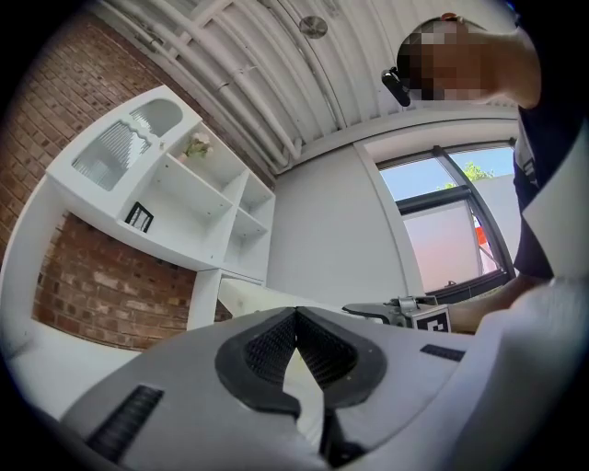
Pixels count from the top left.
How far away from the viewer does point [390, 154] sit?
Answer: Approximately 140 cm.
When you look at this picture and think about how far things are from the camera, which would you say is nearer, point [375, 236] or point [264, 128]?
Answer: Point [375, 236].
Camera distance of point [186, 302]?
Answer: Approximately 59 cm.
